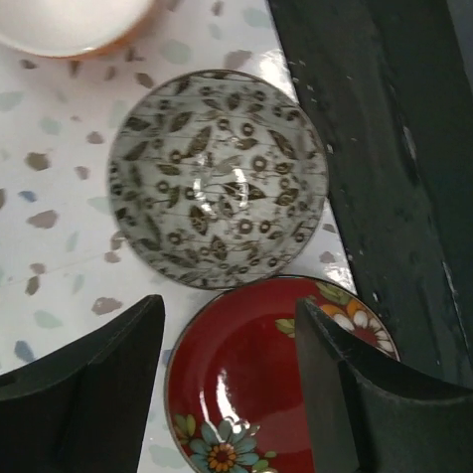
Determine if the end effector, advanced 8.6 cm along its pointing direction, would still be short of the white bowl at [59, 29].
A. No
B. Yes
B
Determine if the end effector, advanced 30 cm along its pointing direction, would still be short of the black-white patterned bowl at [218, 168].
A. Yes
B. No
B
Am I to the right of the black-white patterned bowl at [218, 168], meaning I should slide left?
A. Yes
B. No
A
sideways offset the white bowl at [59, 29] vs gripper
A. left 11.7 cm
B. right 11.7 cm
A
